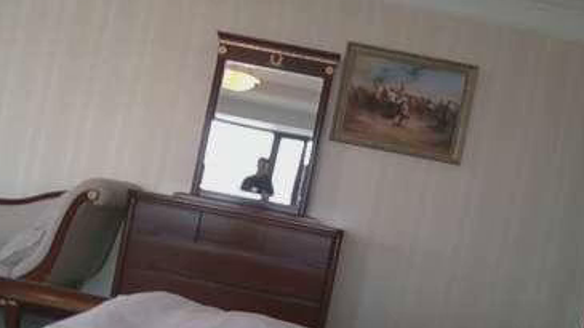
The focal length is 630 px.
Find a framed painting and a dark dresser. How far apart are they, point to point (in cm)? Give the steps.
Framed painting: pixel (405, 101), depth ≈ 374.7 cm
Dark dresser: pixel (216, 253), depth ≈ 328.0 cm
Gap across the image ≈ 135.1 cm
Depth gap = 374.7 - 328.0 = 46.7 cm
Straight-line distance = √(gap across the image² + depth gap²) = √(135.1² + 46.7²) = 142.9 cm
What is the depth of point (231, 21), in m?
3.74
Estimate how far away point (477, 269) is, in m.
3.76
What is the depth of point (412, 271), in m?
3.76
